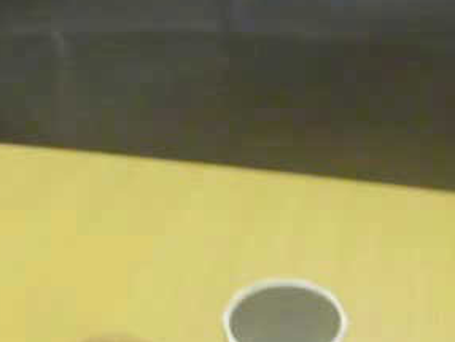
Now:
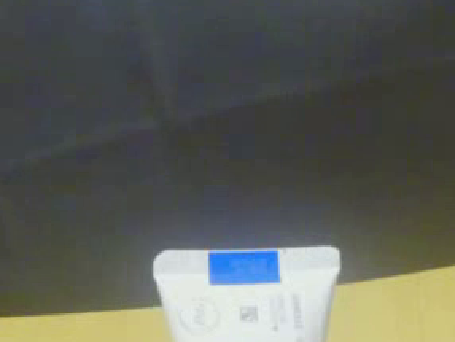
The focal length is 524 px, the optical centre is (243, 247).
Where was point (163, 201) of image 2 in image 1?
[198, 86]
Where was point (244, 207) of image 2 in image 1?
[255, 107]
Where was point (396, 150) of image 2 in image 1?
[373, 97]
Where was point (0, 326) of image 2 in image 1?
[34, 149]
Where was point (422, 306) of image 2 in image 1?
[355, 199]
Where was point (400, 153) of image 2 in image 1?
[374, 100]
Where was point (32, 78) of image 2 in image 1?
out of view
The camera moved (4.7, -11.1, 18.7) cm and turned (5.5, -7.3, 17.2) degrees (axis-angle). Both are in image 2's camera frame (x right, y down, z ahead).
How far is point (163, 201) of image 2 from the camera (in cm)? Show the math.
Match in image 1: (198, 86)
Lens distortion: too large to triangulate
Depth by eye ≈ 54.7 cm
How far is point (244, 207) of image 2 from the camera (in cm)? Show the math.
Match in image 1: (255, 107)
Lens distortion: too large to triangulate
Depth by eye ≈ 51.9 cm
